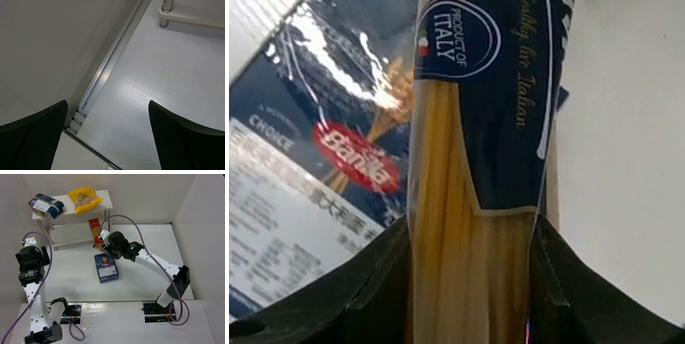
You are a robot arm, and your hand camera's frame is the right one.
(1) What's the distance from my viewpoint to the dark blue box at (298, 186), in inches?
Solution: 11.1 in
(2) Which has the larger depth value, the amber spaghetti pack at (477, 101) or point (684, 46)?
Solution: point (684, 46)
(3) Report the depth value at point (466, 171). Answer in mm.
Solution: 135 mm
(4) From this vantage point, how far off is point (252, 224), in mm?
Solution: 279 mm
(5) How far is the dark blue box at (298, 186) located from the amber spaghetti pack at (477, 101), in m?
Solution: 0.167 m
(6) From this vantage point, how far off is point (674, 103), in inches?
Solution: 15.5 in
